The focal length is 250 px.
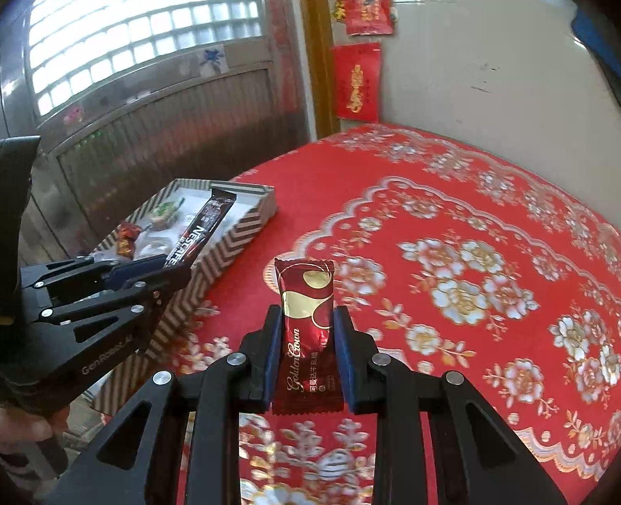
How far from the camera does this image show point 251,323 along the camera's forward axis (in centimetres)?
21.2

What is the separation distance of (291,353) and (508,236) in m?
0.322

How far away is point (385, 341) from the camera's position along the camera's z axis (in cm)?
18.6

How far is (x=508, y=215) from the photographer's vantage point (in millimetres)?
285

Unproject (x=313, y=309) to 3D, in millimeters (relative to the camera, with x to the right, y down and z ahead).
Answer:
(2, 28, 121)

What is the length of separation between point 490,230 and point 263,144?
0.641 metres

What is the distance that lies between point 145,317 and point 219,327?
11.9 cm

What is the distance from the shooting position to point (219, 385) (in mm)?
65

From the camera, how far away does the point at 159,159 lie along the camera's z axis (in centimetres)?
48.4

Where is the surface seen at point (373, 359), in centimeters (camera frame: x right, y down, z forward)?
(2.2, 3.7, 7.8)

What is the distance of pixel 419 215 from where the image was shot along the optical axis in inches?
11.75

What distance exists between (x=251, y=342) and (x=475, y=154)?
0.601m

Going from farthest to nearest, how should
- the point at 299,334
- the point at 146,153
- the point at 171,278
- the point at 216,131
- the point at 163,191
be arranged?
the point at 216,131
the point at 146,153
the point at 163,191
the point at 171,278
the point at 299,334

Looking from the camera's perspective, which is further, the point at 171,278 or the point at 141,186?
the point at 141,186

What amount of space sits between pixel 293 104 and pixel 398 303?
71.2cm

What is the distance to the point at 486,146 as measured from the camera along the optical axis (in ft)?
1.519

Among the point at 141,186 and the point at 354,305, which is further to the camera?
the point at 141,186

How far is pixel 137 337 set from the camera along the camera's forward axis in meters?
0.091

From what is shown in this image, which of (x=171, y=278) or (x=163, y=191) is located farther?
(x=163, y=191)

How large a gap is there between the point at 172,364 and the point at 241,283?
0.360 ft

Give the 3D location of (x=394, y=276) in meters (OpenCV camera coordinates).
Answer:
(0.083, 0.024, 0.233)

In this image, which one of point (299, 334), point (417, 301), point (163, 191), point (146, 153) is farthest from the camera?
point (146, 153)

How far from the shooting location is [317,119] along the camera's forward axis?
72.3 centimetres
